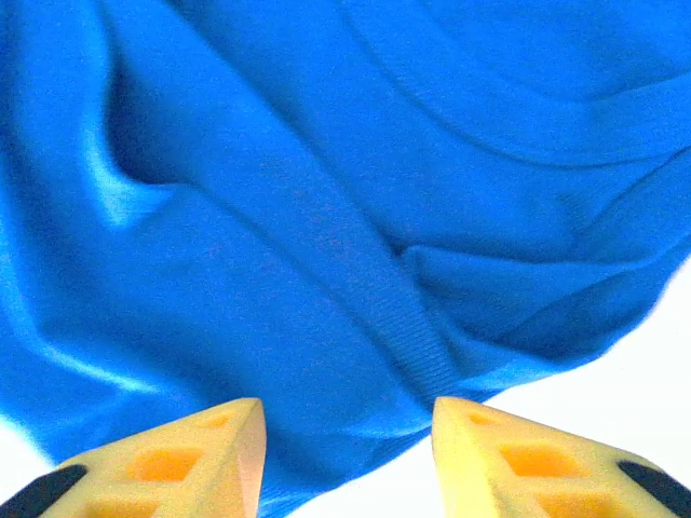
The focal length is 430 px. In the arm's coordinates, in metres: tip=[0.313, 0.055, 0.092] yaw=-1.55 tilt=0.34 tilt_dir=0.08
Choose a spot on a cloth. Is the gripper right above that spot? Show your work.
Cloth: at (324, 216)
Where the gripper would land: (349, 335)
Error right in the picture ≈ -0.009 m
Error up in the picture ≈ 0.044 m
Picture right, in the arm's axes = (cos(yaw), sin(yaw)) = (cos(-1.55), sin(-1.55)) = (0.021, -1.000)
Picture up, in the arm's axes = (-sin(yaw), cos(yaw)) = (1.000, 0.021)
Move = error right · picture right + error up · picture up = -0.009 · (0.021, -1.000) + 0.044 · (1.000, 0.021) = (0.044, 0.010) m
Target = tip + move = (0.313, 0.055) + (0.044, 0.010) = (0.357, 0.065) m
Distance to move = √(0.044² + 0.010²) = 0.045 m
Lined up (within 0.02 m)? 0.045 ≥ 0.02, so no
